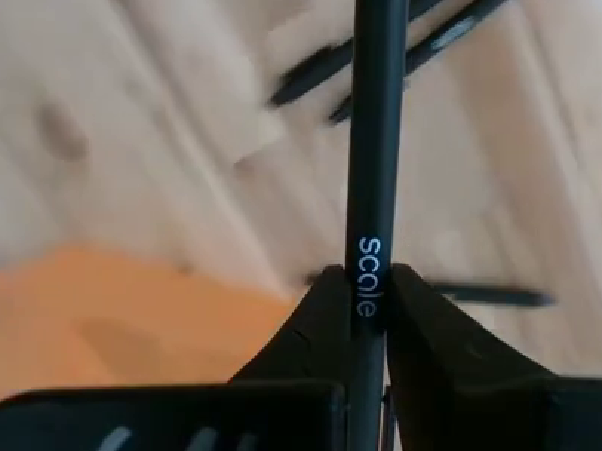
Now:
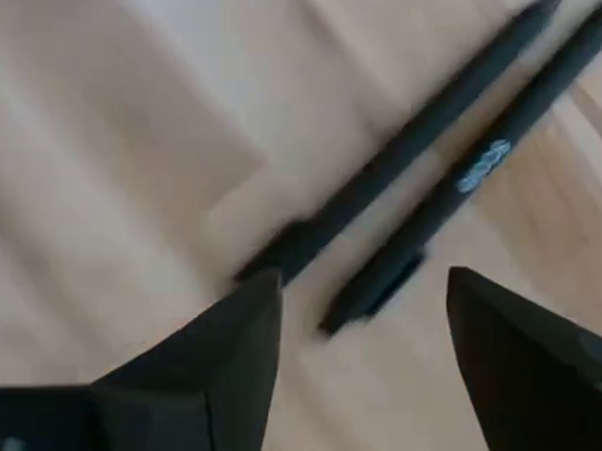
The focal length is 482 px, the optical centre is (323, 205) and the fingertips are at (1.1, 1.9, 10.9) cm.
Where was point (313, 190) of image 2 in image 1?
[345, 25]
